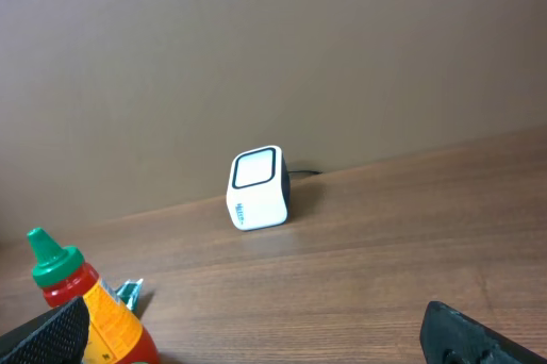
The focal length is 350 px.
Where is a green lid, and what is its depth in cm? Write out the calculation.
Pixel: (61, 260)
Opposite edges: (38, 228), (63, 278)
Apparent size = sqrt((63 - 38)^2 + (278 - 228)^2) = 56 px
Actual size ≈ 4.7 cm
Distance from the camera = focal length * actual size / apparent size = 350 * 4.7 / 56 = 29.4 cm
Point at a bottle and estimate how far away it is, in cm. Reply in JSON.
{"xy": [120, 346], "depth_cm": 30.9}
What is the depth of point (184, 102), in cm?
63.2
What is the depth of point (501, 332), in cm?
26.4
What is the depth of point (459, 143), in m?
0.554
